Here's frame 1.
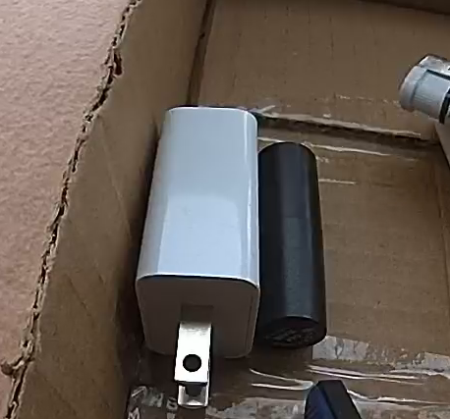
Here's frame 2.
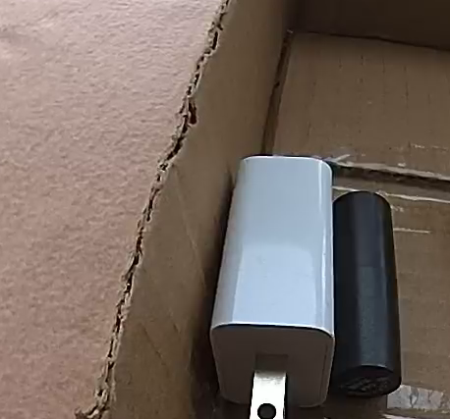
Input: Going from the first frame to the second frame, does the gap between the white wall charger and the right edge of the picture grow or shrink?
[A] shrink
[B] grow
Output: [A] shrink
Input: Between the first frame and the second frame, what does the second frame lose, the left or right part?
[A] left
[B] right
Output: [B] right
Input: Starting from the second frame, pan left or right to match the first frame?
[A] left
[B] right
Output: [B] right
